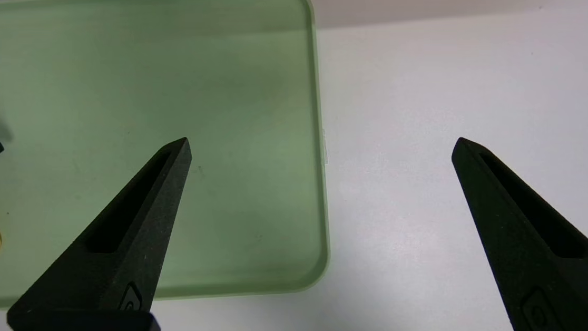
| the spot at pixel (351, 160) distance to camera | 0.305 metres |
| sensor-to-spot at pixel (394, 212) distance | 0.309 metres |
| the spot at pixel (263, 329) depth value | 0.321 metres |
| distance between the spot at pixel (108, 300) and the spot at pixel (4, 311) | 0.371 metres |
| foreground pick, the spot at pixel (108, 300) vs the spot at pixel (378, 77) | The spot at pixel (108, 300) |
| the spot at pixel (351, 297) z-depth | 0.317 metres |
